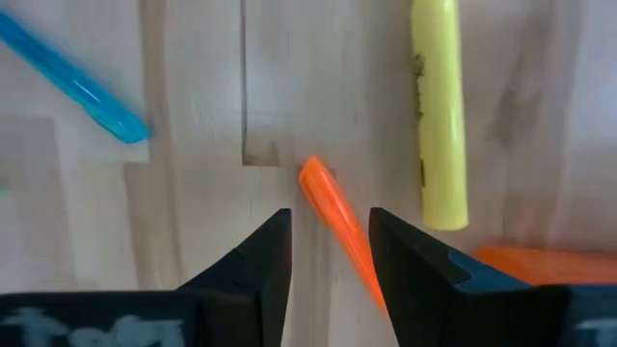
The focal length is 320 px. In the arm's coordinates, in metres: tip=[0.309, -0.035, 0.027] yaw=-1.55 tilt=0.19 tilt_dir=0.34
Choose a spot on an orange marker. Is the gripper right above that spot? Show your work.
Orange marker: pixel (318, 183)
Where the gripper would land: (334, 201)
Error right in the picture ~ -0.007 m
Error up in the picture ~ 0.008 m
Picture right, in the arm's axes = (cos(yaw), sin(yaw)) = (cos(-1.55), sin(-1.55)) = (0.021, -1.000)
Picture up, in the arm's axes = (-sin(yaw), cos(yaw)) = (1.000, 0.021)
Move = error right * picture right + error up * picture up = -0.007 * (0.021, -1.000) + 0.008 * (1.000, 0.021) = (0.008, 0.007) m
Target = tip + move = (0.309, -0.035) + (0.008, 0.007) = (0.317, -0.028) m
Distance to move = sqrt(0.008**2 + 0.007**2) = 0.011 m
Lined up (within 0.02 m)? 0.011 < 0.02, so yes
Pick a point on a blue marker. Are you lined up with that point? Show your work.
Blue marker: pixel (112, 115)
Where the gripper would land: (334, 201)
Error right in the picture ~ -0.095 m
Error up in the picture ~ 0.037 m
Picture right, in the arm's axes = (cos(yaw), sin(yaw)) = (cos(-1.55), sin(-1.55)) = (0.021, -1.000)
Picture up, in the arm's axes = (-sin(yaw), cos(yaw)) = (1.000, 0.021)
Move = error right * picture right + error up * picture up = -0.095 * (0.021, -1.000) + 0.037 * (1.000, 0.021) = (0.035, 0.096) m
Target = tip + move = (0.309, -0.035) + (0.035, 0.096) = (0.344, 0.061) m
Distance to move = sqrt(0.035**2 + 0.096**2) = 0.102 m
Lined up (within 0.02 m)? 0.102 >= 0.02, so no
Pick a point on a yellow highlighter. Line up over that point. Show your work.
Yellow highlighter: pixel (436, 33)
Where the gripper would land: (334, 201)
Error right in the picture ~ 0.037 m
Error up in the picture ~ 0.067 m
Picture right, in the arm's axes = (cos(yaw), sin(yaw)) = (cos(-1.55), sin(-1.55)) = (0.021, -1.000)
Picture up, in the arm's axes = (-sin(yaw), cos(yaw)) = (1.000, 0.021)
Move = error right * picture right + error up * picture up = 0.037 * (0.021, -1.000) + 0.067 * (1.000, 0.021) = (0.068, -0.036) m
Target = tip + move = (0.309, -0.035) + (0.068, -0.036) = (0.377, -0.071) m
Distance to move = sqrt(0.068**2 + (-0.036)**2) = 0.077 m
Lined up before moving (within 0.02 m)? 0.077 >= 0.02, so no
